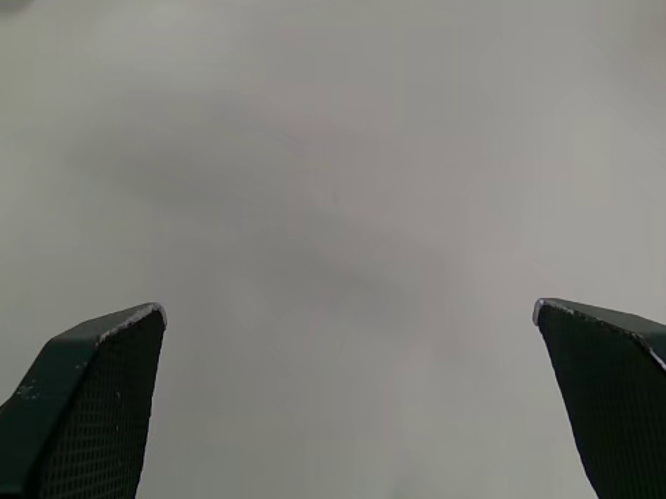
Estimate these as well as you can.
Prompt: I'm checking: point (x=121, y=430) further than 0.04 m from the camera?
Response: yes

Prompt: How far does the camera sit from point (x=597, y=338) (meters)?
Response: 0.083 m

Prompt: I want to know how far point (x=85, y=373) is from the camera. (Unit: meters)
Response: 0.066 m

